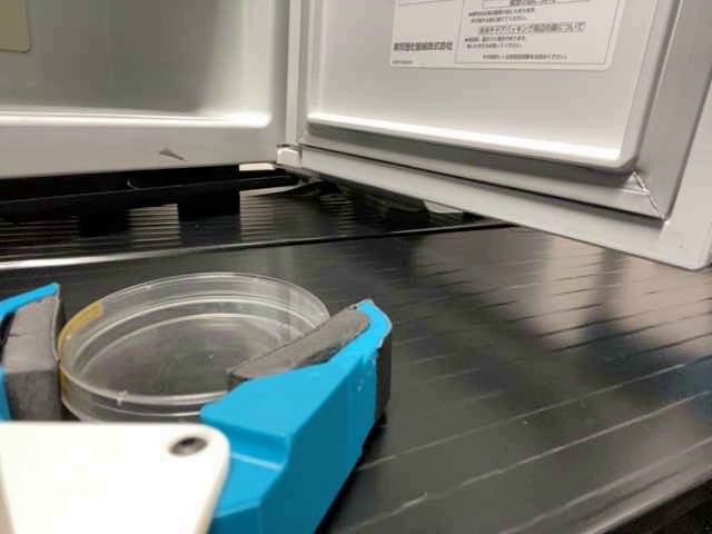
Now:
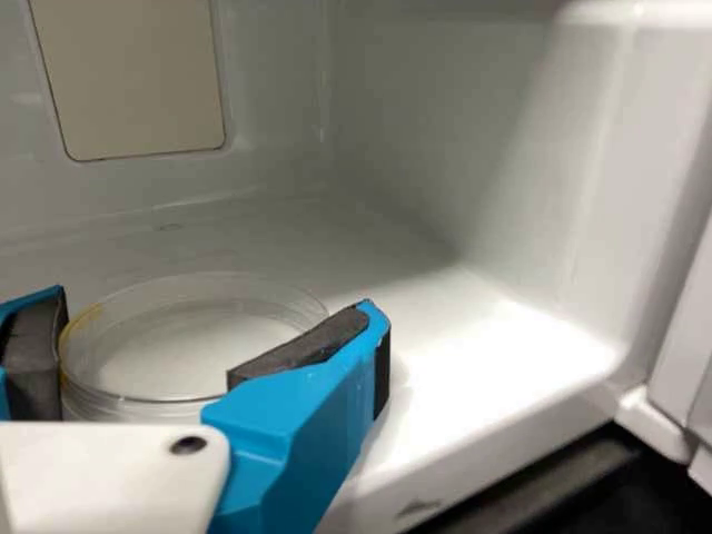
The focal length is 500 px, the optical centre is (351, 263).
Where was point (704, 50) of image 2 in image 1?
out of view
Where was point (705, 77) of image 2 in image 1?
out of view
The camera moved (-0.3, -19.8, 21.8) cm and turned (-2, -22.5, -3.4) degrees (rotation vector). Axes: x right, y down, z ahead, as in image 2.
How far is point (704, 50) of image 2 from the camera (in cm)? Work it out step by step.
Match in image 1: out of view, so can't triangulate
Depth ≈ 15.8 cm
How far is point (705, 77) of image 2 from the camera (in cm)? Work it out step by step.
Match in image 1: out of view, so can't triangulate
Depth ≈ 15.9 cm
